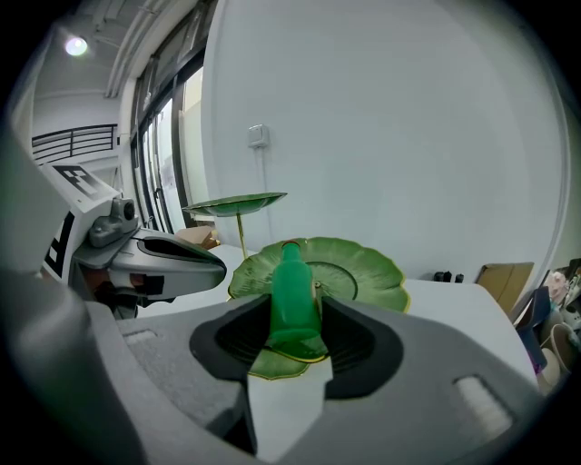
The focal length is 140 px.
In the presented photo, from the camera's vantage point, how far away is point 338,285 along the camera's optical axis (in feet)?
0.53

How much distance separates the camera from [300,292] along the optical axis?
0.333ft

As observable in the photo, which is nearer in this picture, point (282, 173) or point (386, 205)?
point (386, 205)

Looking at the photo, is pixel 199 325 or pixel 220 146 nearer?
pixel 199 325

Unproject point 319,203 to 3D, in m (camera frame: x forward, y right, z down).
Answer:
(0.516, 0.096, -0.096)

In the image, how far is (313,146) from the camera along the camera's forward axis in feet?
1.48

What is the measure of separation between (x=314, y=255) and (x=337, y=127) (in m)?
0.45

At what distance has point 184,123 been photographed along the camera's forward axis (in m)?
1.01

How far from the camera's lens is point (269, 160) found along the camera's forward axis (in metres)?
0.53

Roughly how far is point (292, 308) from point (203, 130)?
0.89 m

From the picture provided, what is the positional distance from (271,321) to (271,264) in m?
0.11

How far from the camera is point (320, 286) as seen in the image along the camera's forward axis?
164mm

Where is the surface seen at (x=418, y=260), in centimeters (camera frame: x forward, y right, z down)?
(42.9, 49.9, 12.5)

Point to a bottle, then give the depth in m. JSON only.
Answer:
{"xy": [293, 303], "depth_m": 0.096}

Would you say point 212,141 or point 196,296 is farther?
point 212,141

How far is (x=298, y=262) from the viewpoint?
120 mm

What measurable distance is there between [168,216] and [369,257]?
243.2 cm

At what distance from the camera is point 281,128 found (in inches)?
18.31
